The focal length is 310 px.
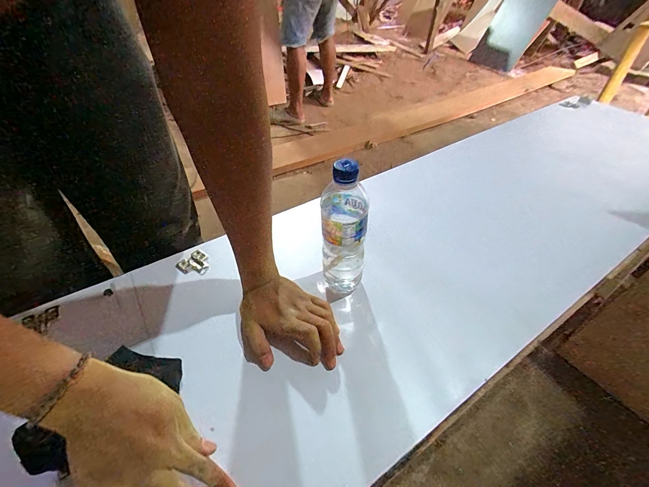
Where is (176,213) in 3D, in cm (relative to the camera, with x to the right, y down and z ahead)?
(-28.8, -5.8, 61.0)

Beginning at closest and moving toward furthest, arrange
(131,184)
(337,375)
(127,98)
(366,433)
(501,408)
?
1. (366,433)
2. (337,375)
3. (127,98)
4. (131,184)
5. (501,408)

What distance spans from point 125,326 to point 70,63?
390mm

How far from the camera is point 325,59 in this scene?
2398 mm

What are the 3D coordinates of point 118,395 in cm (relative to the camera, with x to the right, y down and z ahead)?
(-19.8, 14.6, 30.0)

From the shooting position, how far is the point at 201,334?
0.462 meters

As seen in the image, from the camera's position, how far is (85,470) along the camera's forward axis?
0.912ft

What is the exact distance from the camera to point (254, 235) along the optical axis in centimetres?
40.8

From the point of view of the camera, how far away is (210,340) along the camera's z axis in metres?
0.457

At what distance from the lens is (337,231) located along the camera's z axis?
0.409 metres

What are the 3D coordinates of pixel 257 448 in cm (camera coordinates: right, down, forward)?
(-7.9, 24.0, 36.5)

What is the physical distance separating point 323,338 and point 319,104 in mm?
2442

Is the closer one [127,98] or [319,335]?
[319,335]

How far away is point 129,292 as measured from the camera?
519mm

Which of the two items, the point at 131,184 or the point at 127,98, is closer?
the point at 127,98

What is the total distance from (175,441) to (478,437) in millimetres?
770

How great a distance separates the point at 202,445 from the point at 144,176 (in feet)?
1.466

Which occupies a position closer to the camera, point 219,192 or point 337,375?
point 219,192

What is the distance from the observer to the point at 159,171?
1.865ft

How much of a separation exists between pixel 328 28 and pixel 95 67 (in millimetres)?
2292

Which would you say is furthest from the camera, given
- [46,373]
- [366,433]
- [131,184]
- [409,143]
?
[409,143]

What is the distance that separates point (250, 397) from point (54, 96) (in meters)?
0.507

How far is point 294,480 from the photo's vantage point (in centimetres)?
34.1
